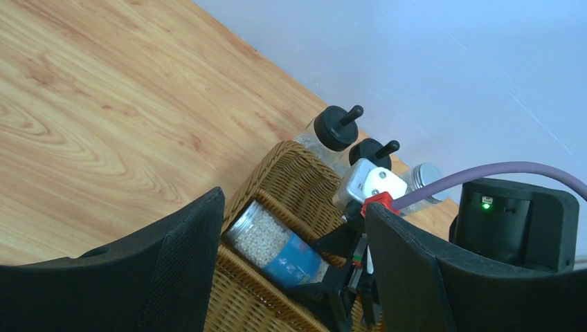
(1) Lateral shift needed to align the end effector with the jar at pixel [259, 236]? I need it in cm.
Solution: Something like 4.5 centimetres left.
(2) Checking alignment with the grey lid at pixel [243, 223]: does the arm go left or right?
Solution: It's left for the grey lid at pixel [243, 223].
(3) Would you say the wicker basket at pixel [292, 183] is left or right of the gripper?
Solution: Should be left.
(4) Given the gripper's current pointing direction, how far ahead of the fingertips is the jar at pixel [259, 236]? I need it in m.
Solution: 0.075 metres more.
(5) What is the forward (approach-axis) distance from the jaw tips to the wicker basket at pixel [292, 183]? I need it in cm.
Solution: The wicker basket at pixel [292, 183] is 19.3 centimetres ahead.
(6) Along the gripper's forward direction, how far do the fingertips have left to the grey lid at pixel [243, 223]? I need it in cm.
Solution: Something like 8.5 centimetres.
